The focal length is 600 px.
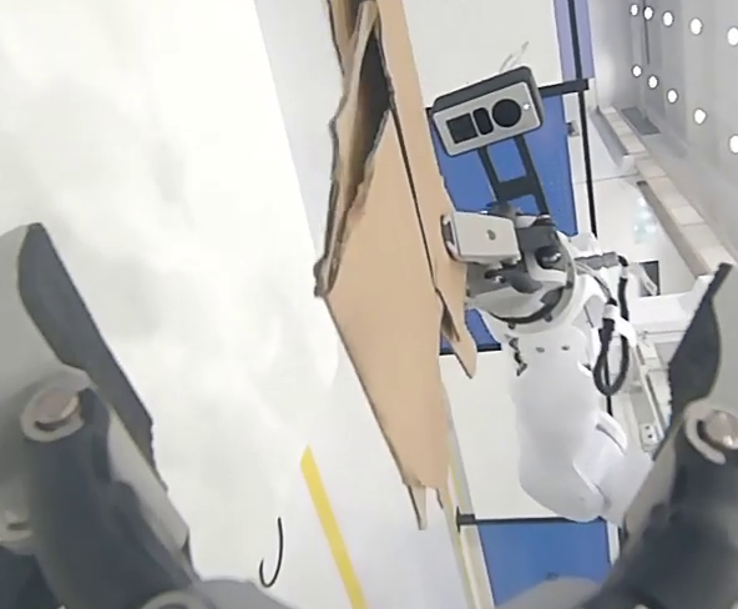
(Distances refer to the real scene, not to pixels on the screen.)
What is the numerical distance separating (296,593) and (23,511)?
2.11 metres

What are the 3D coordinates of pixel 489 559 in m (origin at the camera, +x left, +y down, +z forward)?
(-0.868, 1.829, 4.416)

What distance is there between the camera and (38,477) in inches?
2.94

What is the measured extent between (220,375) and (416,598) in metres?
3.06

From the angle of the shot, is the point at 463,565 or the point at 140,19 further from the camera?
the point at 463,565

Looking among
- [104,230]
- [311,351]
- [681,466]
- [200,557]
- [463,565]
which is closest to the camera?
[681,466]

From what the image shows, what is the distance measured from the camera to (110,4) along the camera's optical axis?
40.9cm

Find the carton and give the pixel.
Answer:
[378,171]

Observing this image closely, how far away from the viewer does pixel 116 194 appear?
41.4 centimetres

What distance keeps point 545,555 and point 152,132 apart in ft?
14.66

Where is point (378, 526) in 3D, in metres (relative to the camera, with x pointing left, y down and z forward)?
(-0.045, 0.990, 2.783)

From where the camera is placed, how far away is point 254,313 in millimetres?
606

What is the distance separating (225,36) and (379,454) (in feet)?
8.25

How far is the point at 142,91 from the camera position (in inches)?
17.47

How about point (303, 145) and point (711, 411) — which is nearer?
point (711, 411)

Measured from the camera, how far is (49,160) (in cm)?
35.5

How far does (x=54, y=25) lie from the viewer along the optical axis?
1.176ft

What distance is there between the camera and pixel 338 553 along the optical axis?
7.662 ft
